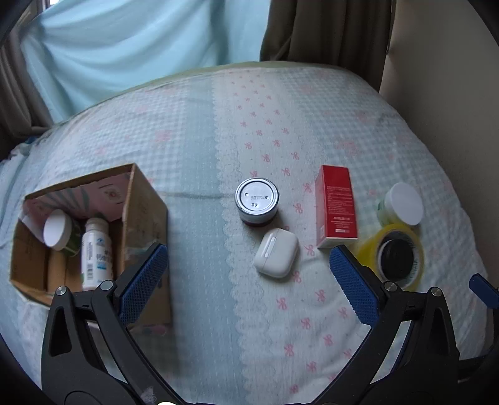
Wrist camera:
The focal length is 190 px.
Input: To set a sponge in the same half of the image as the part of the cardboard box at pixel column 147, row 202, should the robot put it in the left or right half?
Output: left
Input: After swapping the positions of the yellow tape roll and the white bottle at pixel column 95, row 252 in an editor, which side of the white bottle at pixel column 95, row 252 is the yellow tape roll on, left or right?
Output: left
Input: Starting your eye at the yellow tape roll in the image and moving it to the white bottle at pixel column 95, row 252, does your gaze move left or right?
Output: left
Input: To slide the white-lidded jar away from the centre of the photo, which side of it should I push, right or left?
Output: left
